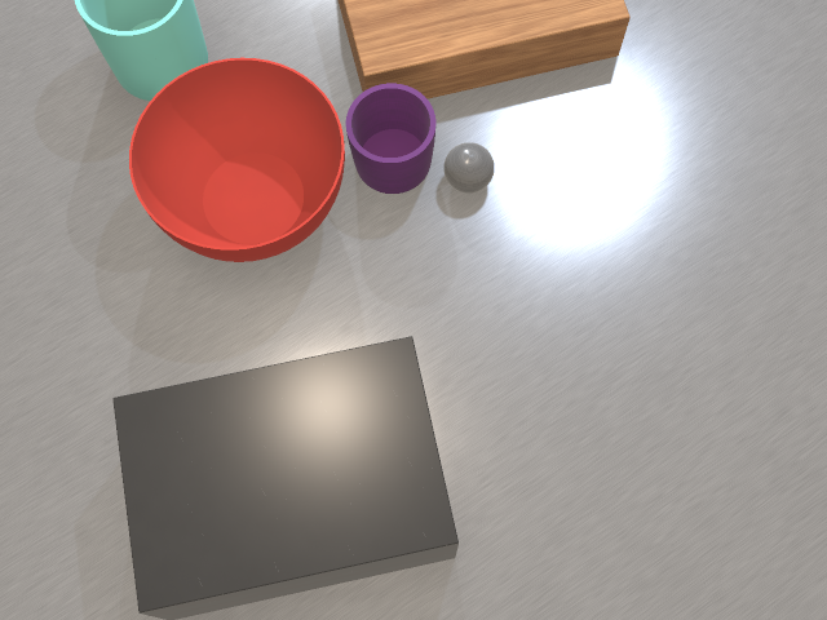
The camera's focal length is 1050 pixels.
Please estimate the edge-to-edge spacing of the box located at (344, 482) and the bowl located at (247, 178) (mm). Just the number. 95
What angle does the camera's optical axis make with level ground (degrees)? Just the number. 71
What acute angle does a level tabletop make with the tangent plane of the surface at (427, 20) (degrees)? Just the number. 0
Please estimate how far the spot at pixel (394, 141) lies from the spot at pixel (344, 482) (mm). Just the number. 330
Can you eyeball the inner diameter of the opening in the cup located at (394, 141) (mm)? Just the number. 64
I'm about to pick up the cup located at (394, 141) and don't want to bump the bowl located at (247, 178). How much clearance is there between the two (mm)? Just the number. 6
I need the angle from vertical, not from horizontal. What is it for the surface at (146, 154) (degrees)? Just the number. 12
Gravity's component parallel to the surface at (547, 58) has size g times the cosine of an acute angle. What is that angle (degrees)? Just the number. 0
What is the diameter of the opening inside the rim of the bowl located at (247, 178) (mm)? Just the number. 164
